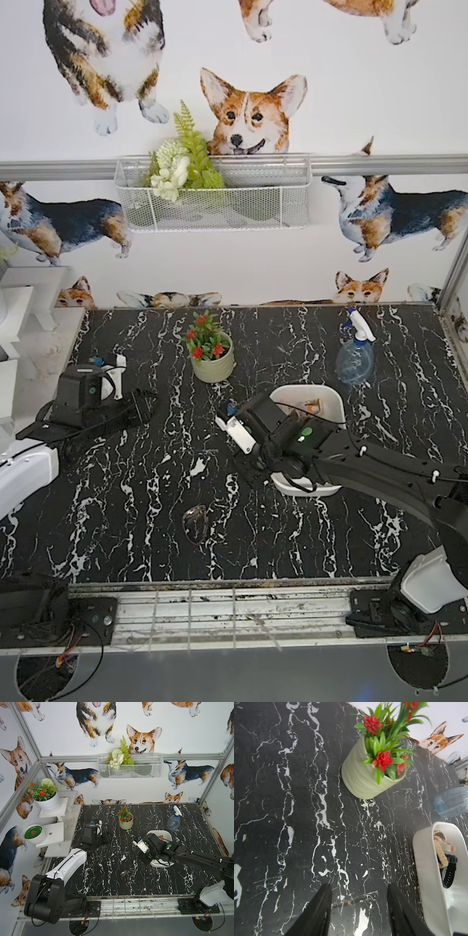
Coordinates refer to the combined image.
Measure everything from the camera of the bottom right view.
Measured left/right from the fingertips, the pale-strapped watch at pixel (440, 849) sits 19 cm to the right.
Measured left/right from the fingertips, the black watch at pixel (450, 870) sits 25 cm to the right.
